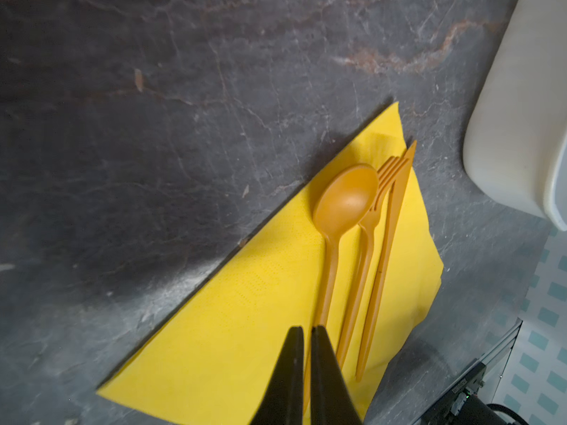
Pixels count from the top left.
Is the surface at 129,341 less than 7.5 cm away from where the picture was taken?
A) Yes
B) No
B)
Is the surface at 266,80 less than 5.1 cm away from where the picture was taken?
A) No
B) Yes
A)
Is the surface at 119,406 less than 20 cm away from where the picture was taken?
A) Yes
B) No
A)
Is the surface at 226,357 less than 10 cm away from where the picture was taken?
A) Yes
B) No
B)
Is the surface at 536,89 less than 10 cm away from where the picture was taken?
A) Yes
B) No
B)
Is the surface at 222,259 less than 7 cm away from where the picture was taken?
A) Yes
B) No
B)
